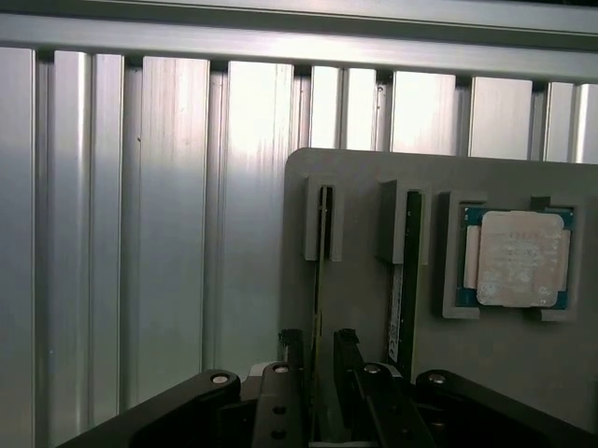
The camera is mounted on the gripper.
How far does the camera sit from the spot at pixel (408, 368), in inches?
I'd estimate 6.0 inches.
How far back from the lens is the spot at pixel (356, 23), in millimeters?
The depth is 176 millimeters.
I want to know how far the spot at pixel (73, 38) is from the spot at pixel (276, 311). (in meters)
~0.159 meters
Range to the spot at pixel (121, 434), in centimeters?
About 7.5 centimeters.
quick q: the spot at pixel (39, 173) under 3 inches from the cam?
no
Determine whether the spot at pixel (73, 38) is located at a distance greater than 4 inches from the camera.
yes
